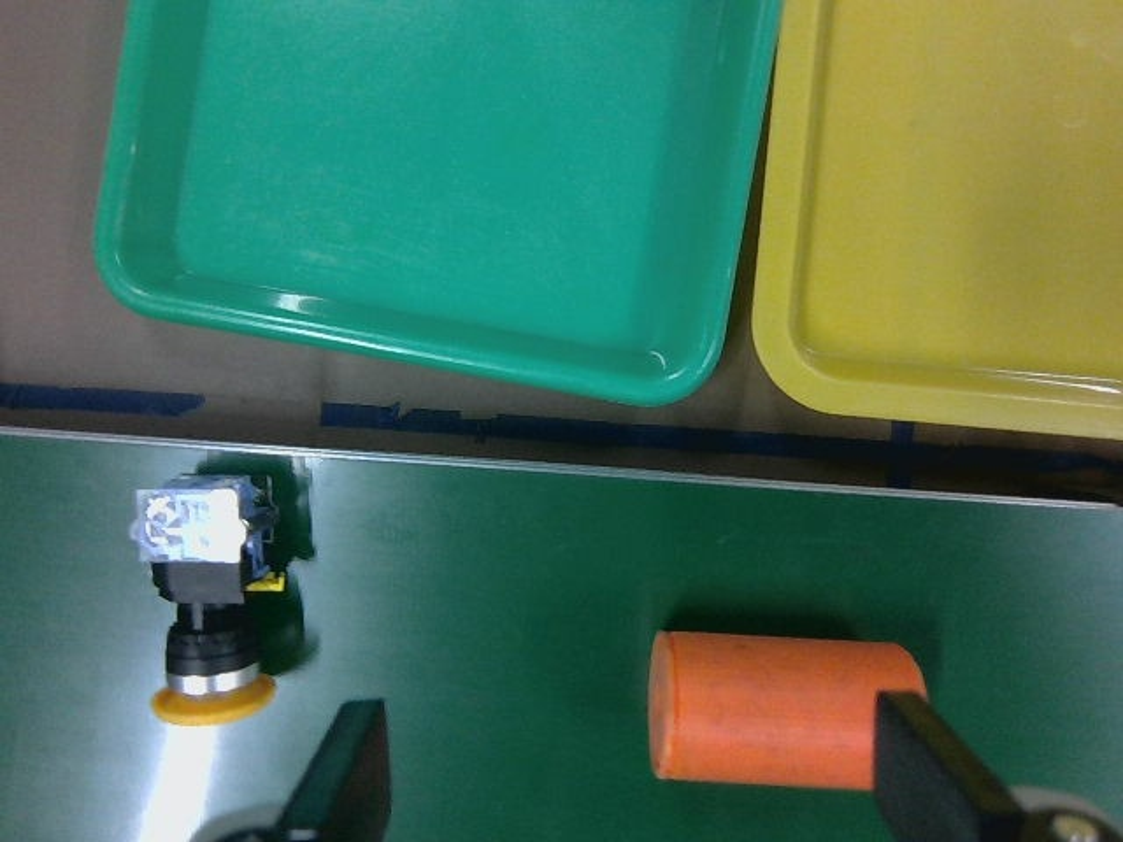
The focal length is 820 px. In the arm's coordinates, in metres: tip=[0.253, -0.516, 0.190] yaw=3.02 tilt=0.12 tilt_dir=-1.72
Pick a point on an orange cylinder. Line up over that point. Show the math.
Orange cylinder: pixel (774, 711)
Spot straight below the gripper: (599, 592)
Error right in the picture ≈ 0.052 m
Error up in the picture ≈ -0.033 m
Picture right, in the arm's axes = (cos(yaw), sin(yaw)) = (cos(3.02), sin(3.02)) = (-0.993, 0.121)
Picture up, in the arm's axes = (-sin(yaw), cos(yaw)) = (-0.121, -0.993)
Move = error right × picture right + error up × picture up = 0.052 × (-0.993, 0.121) + (-0.033) × (-0.121, -0.993) = (-0.048, 0.039) m
New position = tip + move = (0.253, -0.516) + (-0.048, 0.039) = (0.205, -0.477) m
Distance to move = √((-0.048)² + 0.039²) = 0.062 m
Lined up already (within 0.02 m)? 0.062 ≥ 0.02, so no
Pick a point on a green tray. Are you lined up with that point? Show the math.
Green tray: pixel (493, 188)
Spot straight below the gripper: (599, 592)
Error right in the picture ≈ -0.038 m
Error up in the picture ≈ 0.158 m
Picture right, in the arm's axes = (cos(yaw), sin(yaw)) = (cos(3.02), sin(3.02)) = (-0.993, 0.121)
Picture up, in the arm's axes = (-sin(yaw), cos(yaw)) = (-0.121, -0.993)
Move = error right × picture right + error up × picture up = -0.038 × (-0.993, 0.121) + 0.158 × (-0.121, -0.993) = (0.019, -0.161) m
New position = tip + move = (0.253, -0.516) + (0.019, -0.161) = (0.272, -0.677) m
Distance to move = √(0.019² + (-0.161)²) = 0.162 m
Lined up (within 0.02 m)? 0.162 ≥ 0.02, so no
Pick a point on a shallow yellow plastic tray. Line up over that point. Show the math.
Shallow yellow plastic tray: pixel (941, 262)
Spot straight below the gripper: (599, 592)
Error right in the picture ≈ 0.148 m
Error up in the picture ≈ 0.123 m
Picture right, in the arm's axes = (cos(yaw), sin(yaw)) = (cos(3.02), sin(3.02)) = (-0.993, 0.121)
Picture up, in the arm's axes = (-sin(yaw), cos(yaw)) = (-0.121, -0.993)
Move = error right × picture right + error up × picture up = 0.148 × (-0.993, 0.121) + 0.123 × (-0.121, -0.993) = (-0.162, -0.104) m
New position = tip + move = (0.253, -0.516) + (-0.162, -0.104) = (0.091, -0.620) m
Distance to move = √((-0.162)² + (-0.104)²) = 0.193 m
Lined up already (within 0.02 m)? 0.193 ≥ 0.02, so no
